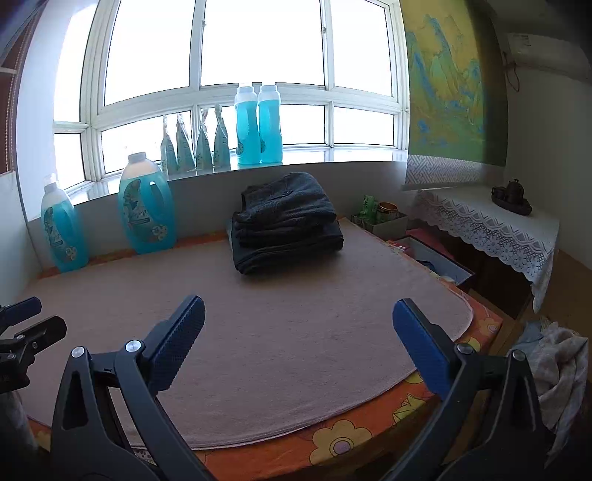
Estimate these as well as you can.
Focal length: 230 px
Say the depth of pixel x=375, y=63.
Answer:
138.2 centimeters.
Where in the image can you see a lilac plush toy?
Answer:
There isn't a lilac plush toy in this view.
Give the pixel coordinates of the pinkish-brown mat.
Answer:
x=296, y=296
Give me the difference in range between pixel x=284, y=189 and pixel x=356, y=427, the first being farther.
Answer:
41.9 centimeters.
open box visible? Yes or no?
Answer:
Yes.
